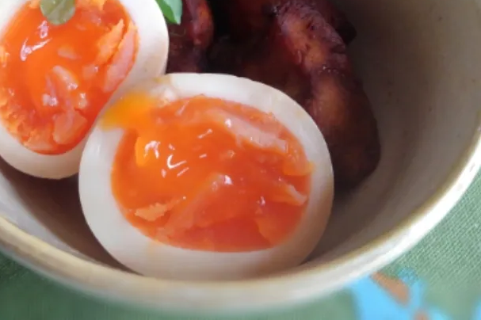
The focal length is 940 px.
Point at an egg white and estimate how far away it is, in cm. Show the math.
Pixel: (190, 258)
Edges: (85, 213), (328, 163)
Apparent span = √((328 − 85)² + (213 − 163)²) = 248 px
True span ≈ 5.1 cm
Depth = focal length × true span / apparent span = 940 × 5.1 / 248 = 19.3 cm
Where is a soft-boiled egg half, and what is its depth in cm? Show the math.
Pixel: (207, 177)
Edges: (81, 170), (333, 187)
Apparent span = √((333 − 81)² + (187 − 170)²) = 253 px
True span ≈ 5.2 cm
Depth = focal length × true span / apparent span = 940 × 5.2 / 253 = 19.3 cm
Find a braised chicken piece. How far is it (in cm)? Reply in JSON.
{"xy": [311, 83], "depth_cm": 21.0}
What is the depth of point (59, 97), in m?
0.207
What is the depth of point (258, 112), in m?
0.201
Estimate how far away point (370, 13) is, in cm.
23.8
